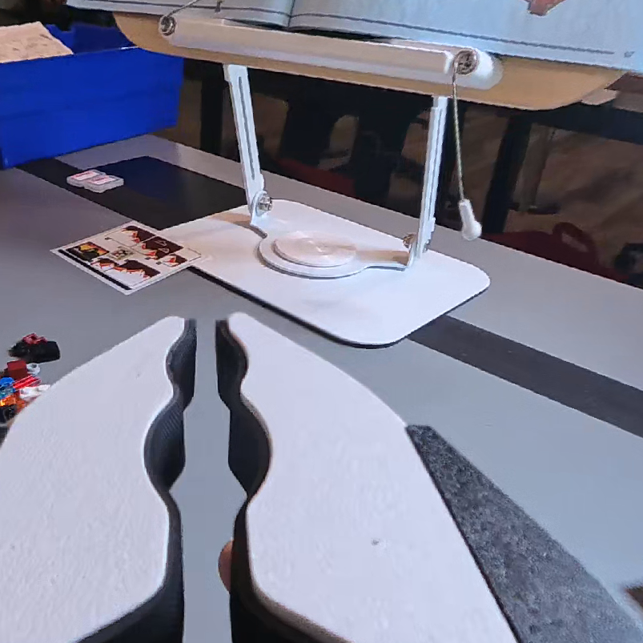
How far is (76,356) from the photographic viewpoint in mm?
357

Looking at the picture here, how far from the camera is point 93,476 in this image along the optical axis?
0.08m

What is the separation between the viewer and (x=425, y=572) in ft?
0.25

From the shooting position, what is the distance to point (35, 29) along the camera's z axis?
801 mm

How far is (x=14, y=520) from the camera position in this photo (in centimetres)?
7.3

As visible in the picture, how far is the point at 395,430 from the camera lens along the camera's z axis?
0.319 feet

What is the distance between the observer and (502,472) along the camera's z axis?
321 millimetres

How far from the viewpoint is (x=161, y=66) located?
76.6cm

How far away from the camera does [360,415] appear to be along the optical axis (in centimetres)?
10.0

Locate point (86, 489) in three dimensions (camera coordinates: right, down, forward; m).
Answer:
(-0.031, 0.022, 0.079)
